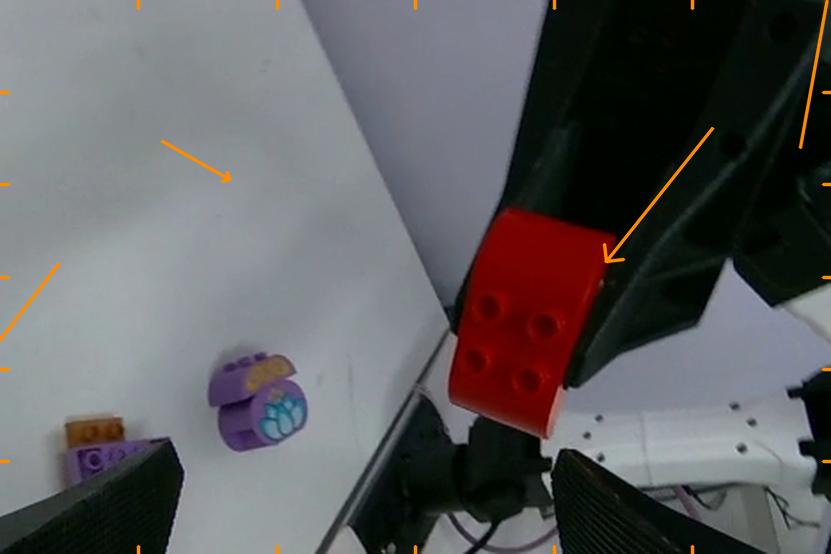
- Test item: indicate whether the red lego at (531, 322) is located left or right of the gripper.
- It's right for the red lego at (531, 322).
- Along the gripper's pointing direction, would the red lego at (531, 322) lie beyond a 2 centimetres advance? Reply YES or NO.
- YES.
